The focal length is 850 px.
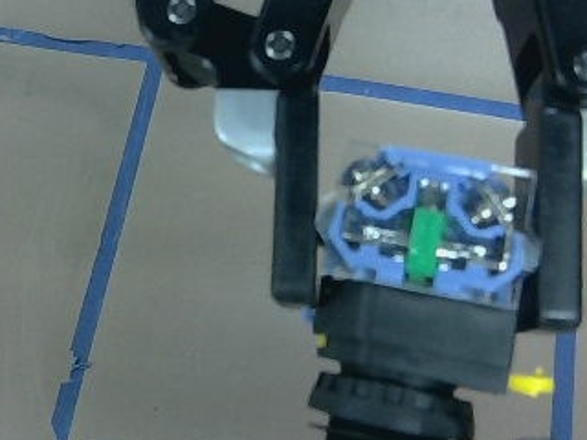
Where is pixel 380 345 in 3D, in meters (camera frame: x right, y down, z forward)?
(0.016, 0.023, 0.156)

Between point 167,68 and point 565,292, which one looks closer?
point 565,292

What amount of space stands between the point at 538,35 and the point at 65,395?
334 millimetres

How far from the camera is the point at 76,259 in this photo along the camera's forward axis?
1.469 ft

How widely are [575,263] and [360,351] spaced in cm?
4.0

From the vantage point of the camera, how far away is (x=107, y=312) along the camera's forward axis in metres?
0.44

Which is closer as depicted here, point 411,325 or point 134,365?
point 411,325

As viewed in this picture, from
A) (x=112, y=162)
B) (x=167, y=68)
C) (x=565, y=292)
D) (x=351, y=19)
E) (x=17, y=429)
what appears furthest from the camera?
(x=351, y=19)

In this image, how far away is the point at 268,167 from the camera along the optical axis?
159 millimetres

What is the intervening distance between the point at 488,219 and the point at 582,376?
0.31 meters

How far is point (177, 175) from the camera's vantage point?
466 millimetres

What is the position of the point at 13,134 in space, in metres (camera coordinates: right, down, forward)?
(-0.158, -0.048, 0.471)

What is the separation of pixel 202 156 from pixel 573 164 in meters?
0.34

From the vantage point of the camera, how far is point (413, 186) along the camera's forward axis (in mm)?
159

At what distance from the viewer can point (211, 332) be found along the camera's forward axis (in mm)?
437

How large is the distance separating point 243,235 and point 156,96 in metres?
0.10

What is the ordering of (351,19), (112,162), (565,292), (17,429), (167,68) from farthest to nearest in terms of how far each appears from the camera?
(351,19), (112,162), (17,429), (167,68), (565,292)

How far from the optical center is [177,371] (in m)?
0.43

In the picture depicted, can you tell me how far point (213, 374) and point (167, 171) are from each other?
0.376ft

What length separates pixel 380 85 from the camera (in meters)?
0.49

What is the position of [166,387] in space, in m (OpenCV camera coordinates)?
(-0.064, 0.084, 0.426)

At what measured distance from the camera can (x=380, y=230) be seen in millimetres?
159

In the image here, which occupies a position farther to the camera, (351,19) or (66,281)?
(351,19)
